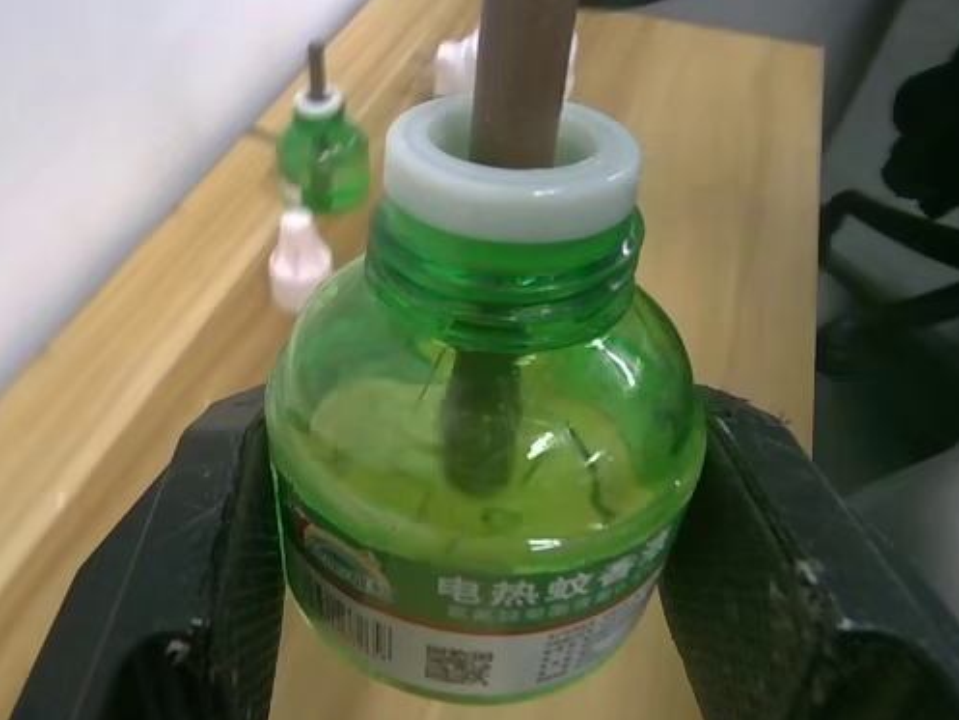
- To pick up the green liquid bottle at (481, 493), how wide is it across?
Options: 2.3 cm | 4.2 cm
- 4.2 cm
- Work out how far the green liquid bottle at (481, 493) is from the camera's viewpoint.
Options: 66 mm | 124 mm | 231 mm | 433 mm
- 66 mm
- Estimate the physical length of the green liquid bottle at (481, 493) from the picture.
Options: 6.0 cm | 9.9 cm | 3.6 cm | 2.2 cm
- 6.0 cm
